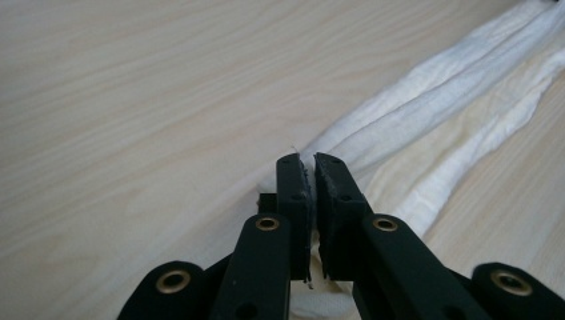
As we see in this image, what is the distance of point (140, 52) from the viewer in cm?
22.3

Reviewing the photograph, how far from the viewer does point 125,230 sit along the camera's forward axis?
5.49 inches

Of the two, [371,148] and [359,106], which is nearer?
[371,148]

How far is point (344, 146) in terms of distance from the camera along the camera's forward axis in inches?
6.68

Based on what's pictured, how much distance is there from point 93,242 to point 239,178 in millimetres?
75

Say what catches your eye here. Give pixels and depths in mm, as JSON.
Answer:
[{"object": "cloth", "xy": [427, 127], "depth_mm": 181}]

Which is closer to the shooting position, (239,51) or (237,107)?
(237,107)

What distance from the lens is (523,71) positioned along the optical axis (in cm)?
21.9

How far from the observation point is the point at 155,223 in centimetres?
14.2

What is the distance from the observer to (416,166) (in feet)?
0.544

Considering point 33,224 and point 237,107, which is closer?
point 33,224

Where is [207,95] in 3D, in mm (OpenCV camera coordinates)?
(-52, -44, 197)

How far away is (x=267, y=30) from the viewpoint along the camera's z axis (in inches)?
9.76

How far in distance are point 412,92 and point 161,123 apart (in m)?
0.170

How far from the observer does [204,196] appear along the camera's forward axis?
152mm

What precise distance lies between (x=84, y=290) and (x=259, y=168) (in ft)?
0.317

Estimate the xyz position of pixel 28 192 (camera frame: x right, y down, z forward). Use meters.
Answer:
(-0.133, 0.017, 0.150)

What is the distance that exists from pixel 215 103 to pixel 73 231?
10.6cm
